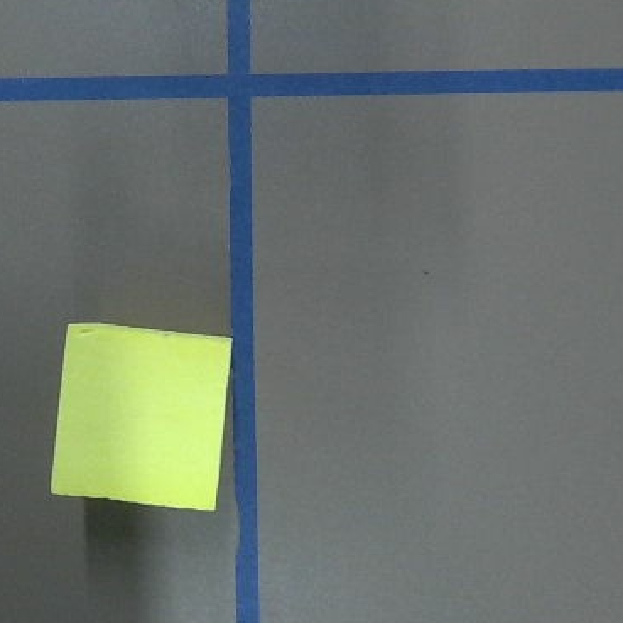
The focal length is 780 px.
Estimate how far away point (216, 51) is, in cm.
34.6
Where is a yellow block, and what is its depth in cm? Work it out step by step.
Pixel: (140, 417)
Edges: (132, 500), (151, 329)
Size in pixels = sqrt((151 - 132)**2 + (500 - 329)**2) = 172 px
Real size ~ 6.2 cm
Depth = focal length * real size / size in pixels = 780 * 6.2 / 172 = 28.1 cm
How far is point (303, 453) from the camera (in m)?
0.344
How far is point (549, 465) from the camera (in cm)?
34.3
